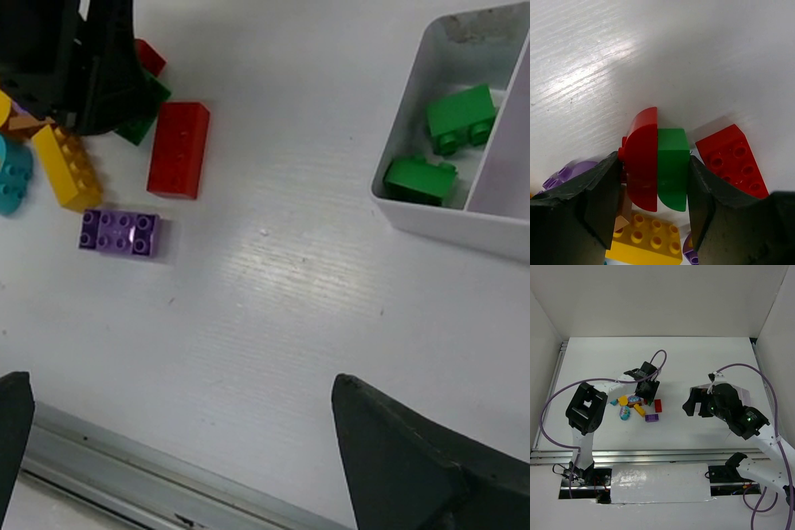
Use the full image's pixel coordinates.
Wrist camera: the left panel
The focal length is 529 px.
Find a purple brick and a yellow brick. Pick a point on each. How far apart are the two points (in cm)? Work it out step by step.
Purple brick: pixel (118, 231), depth ≈ 38.1 cm
Yellow brick: pixel (67, 166), depth ≈ 38.8 cm
Offset in the image plane ≈ 6.2 cm
Depth offset = 38.8 - 38.1 = 0.7 cm
Distance = √(offset in the image plane² + depth offset²) = √(6.2² + 0.7²) = 6.2 cm
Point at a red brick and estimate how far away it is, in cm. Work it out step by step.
Position in the image: (178, 147)
Edges: (170, 196), (186, 102)
Size in pixels = √((186 - 170)² + (196 - 102)²) = 95 px
Physical size ≈ 6.5 cm
Depth = focal length · physical size / size in pixels = 529 · 6.5 / 95 = 36.2 cm
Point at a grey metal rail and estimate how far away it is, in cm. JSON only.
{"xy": [162, 470], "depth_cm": 38.9}
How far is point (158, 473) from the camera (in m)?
0.391
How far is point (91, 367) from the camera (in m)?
0.411
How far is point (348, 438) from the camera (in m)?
0.135
